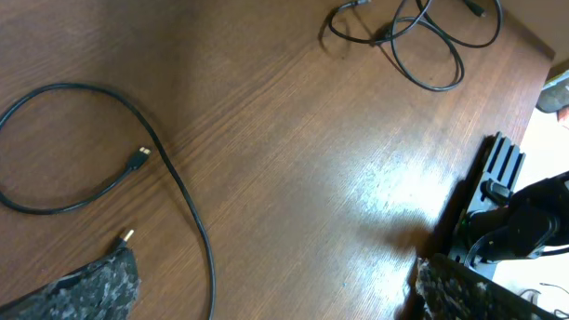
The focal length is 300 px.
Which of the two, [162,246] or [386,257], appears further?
[386,257]

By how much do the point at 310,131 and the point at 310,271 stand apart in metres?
0.182

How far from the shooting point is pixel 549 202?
298 mm

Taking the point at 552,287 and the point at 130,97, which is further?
the point at 552,287

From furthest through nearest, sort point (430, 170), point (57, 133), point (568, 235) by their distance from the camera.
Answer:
point (430, 170), point (57, 133), point (568, 235)

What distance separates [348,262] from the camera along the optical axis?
37.1 cm

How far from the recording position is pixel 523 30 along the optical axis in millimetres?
666

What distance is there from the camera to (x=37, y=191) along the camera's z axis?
0.304 meters

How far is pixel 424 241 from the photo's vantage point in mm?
412

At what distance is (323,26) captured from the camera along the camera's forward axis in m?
0.493

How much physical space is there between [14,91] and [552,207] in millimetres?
577

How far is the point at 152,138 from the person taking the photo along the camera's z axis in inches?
13.91

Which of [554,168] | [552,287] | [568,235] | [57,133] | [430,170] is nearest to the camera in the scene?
[568,235]

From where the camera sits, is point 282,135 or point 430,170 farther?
point 430,170

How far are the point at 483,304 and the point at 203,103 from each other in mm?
367

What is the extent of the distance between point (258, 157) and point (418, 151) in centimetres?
25.3

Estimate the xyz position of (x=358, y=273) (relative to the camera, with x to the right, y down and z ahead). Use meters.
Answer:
(0.091, 0.139, 0.370)

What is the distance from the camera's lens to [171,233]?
32.6 centimetres

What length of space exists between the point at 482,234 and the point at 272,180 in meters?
0.274

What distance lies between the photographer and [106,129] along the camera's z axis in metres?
0.343

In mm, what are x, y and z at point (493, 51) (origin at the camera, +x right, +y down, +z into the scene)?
(426, -221, 606)

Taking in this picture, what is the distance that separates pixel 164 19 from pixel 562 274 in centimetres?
215.6

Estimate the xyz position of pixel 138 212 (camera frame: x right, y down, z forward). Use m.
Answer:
(-0.157, 0.056, 0.324)
